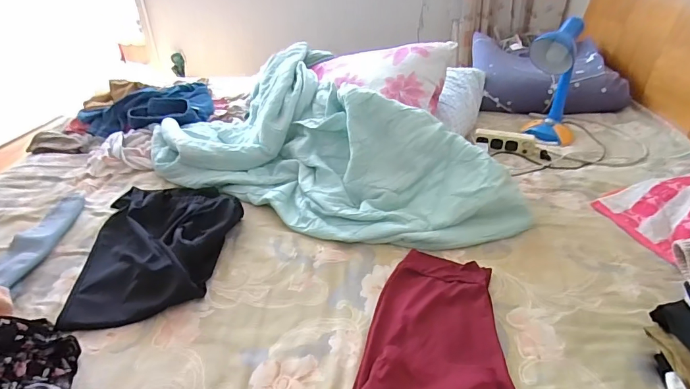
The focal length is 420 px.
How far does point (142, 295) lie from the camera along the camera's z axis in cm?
77.3

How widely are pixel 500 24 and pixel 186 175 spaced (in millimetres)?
2005

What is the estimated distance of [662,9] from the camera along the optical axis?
4.475 ft

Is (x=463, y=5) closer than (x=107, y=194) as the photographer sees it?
No

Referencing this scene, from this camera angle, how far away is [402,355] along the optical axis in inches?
25.22

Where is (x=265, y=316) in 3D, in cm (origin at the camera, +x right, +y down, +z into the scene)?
(-14.2, 21.5, 74.4)

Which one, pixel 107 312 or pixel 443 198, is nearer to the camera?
pixel 107 312

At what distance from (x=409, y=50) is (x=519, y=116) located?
49.7cm

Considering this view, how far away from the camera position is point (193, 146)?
109.6 cm

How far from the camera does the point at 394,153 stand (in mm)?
989

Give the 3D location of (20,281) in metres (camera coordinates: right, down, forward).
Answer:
(-0.648, 0.173, 0.839)

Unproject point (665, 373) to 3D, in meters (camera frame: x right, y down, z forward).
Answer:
(0.466, 0.260, 0.611)

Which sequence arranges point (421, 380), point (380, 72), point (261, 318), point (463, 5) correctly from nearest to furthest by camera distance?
point (421, 380), point (261, 318), point (380, 72), point (463, 5)

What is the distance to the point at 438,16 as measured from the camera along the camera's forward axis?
7.339 ft

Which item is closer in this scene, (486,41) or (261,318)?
(261,318)

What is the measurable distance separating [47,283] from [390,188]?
738mm

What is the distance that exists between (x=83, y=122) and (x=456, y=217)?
4.250ft

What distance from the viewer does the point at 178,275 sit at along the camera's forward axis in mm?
776

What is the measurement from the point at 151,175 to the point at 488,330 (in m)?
0.981

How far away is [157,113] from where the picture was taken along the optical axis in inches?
52.85

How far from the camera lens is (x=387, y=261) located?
860 mm

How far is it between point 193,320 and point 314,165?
455 mm

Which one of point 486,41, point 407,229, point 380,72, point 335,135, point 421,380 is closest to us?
point 421,380
